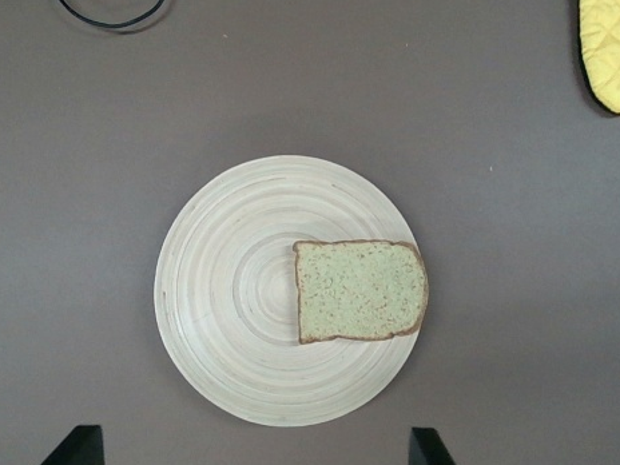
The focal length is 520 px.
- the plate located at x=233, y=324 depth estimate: 23 in
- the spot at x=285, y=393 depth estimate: 23 in
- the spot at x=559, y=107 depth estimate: 25 in
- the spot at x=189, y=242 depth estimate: 23 in
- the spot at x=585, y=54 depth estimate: 25 in
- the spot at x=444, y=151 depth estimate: 25 in
